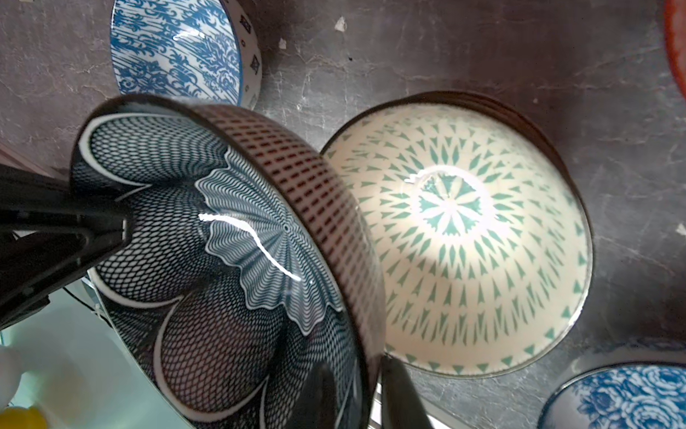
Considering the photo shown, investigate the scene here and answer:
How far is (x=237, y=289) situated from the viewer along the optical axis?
163mm

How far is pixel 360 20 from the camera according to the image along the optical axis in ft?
0.732

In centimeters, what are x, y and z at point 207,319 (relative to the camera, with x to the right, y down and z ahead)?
(-5.5, 3.9, 15.6)

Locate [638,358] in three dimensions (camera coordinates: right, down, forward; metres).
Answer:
(0.131, 0.059, 0.167)

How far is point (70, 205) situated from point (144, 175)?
0.074ft

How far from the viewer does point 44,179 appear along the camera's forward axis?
0.402 feet

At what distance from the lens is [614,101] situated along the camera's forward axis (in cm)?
18.0

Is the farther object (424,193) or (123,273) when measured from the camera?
(424,193)

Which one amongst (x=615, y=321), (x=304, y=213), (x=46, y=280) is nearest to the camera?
(x=304, y=213)

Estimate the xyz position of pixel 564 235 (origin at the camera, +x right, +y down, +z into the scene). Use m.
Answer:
(0.084, 0.007, 0.139)

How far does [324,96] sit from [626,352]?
21.4cm

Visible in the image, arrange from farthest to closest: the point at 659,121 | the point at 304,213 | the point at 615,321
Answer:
the point at 615,321
the point at 659,121
the point at 304,213

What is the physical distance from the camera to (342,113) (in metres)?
0.251

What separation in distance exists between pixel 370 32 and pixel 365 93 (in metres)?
0.036

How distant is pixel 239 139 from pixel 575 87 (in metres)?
0.185

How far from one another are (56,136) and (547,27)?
0.497 meters

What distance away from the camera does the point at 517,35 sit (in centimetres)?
18.8

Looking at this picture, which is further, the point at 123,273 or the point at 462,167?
the point at 462,167

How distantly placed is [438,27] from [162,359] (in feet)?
0.671

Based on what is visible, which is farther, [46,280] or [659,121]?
[659,121]

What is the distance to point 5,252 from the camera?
128 millimetres

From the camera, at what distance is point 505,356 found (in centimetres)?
15.9

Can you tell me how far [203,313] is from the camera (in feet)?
0.514
